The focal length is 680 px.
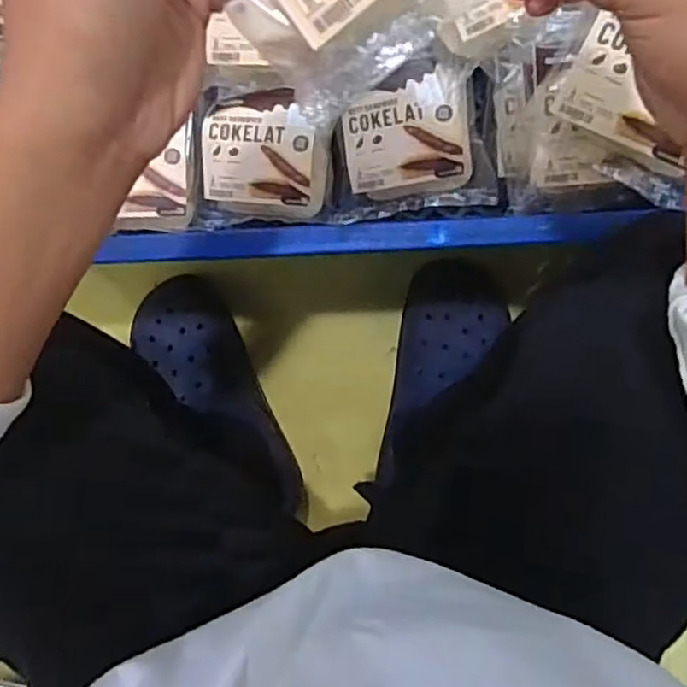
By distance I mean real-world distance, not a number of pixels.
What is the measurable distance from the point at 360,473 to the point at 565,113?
1.417ft

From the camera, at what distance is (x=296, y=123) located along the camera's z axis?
0.52 m

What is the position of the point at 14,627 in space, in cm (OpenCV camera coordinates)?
(-18.7, 16.1, 38.7)

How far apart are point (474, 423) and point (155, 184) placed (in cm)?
30.3

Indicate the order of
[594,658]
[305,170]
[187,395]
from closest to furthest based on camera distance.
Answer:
[594,658] → [305,170] → [187,395]

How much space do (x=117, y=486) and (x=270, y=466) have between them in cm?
25.1

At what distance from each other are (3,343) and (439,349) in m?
0.47

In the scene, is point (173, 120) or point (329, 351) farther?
point (329, 351)

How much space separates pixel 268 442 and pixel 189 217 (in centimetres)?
26.4

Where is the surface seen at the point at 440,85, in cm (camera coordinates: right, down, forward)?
(7.2, -19.2, 50.6)

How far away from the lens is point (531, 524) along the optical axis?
0.45m

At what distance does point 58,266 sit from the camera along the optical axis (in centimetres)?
25.1

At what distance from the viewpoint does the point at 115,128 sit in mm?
224

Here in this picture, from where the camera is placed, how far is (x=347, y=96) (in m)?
0.52

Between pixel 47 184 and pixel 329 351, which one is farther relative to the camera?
pixel 329 351

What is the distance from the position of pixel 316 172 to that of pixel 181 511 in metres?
0.28

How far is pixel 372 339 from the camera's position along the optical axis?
0.72 m

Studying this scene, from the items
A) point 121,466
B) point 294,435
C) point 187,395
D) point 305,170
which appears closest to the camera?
point 121,466

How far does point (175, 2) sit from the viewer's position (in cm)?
24.3

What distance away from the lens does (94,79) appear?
0.688 feet

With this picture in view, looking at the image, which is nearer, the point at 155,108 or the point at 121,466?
the point at 155,108

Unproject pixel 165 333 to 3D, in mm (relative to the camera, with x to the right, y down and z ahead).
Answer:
(-179, -10, 688)

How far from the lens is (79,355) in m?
0.42
